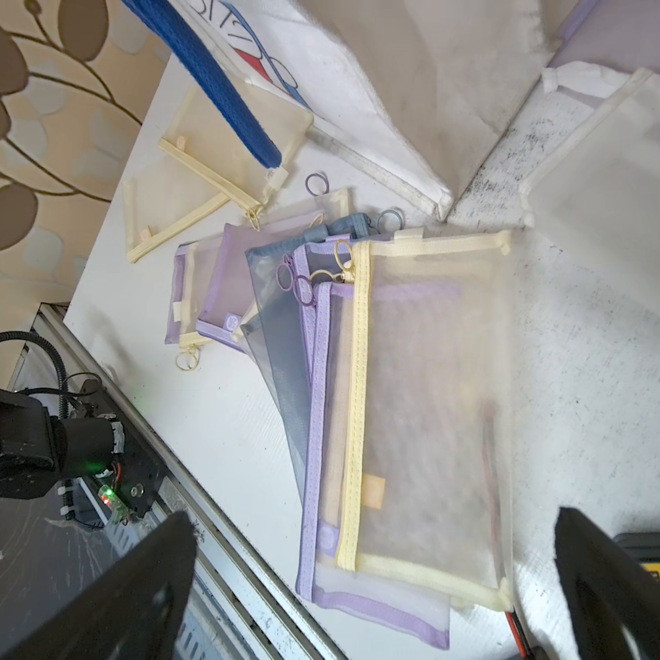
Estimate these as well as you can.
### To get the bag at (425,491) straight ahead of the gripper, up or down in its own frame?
For pointing at the bag at (425,491), the required vertical shift in the gripper's own frame is down.

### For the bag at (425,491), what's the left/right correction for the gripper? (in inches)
1.7 in right to line up with the bag at (425,491).

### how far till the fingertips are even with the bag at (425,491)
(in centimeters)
About 14.0 cm.

